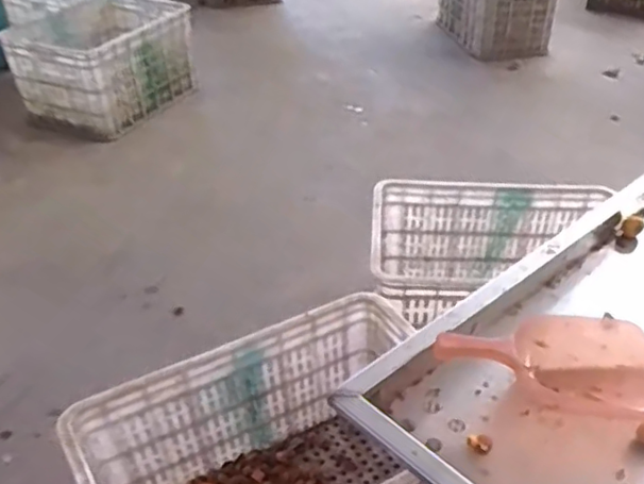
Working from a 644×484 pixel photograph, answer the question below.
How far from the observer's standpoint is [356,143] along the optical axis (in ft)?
7.531

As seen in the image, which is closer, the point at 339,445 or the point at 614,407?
the point at 614,407

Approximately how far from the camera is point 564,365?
0.814 m

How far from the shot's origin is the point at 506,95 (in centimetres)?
241.8

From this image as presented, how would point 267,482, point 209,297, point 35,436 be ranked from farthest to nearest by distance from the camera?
point 209,297 > point 35,436 > point 267,482

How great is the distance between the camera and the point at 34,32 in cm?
246.1

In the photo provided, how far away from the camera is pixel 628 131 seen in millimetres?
2338

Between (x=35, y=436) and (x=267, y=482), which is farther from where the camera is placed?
(x=35, y=436)

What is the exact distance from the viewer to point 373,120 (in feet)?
7.695

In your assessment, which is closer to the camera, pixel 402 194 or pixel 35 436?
pixel 35 436

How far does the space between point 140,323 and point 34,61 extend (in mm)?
1057

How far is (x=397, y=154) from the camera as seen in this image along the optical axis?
2.310 metres

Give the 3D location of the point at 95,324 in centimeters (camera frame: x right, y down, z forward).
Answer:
(-51.1, 20.0, 157.2)

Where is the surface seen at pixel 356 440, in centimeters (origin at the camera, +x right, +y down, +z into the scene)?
(6.8, 37.9, 121.5)

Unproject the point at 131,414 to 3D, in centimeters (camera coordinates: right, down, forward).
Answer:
(-28.4, 26.5, 101.1)

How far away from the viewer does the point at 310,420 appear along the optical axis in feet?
4.074

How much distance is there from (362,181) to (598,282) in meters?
1.316

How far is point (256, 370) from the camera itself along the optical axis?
3.577 ft

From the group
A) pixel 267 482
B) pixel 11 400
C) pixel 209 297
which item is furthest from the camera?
pixel 209 297

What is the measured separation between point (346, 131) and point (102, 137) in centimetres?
80.9

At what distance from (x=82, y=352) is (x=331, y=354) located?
0.678 meters

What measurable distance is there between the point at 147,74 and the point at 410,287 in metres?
1.468

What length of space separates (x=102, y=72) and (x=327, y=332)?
1.408 metres
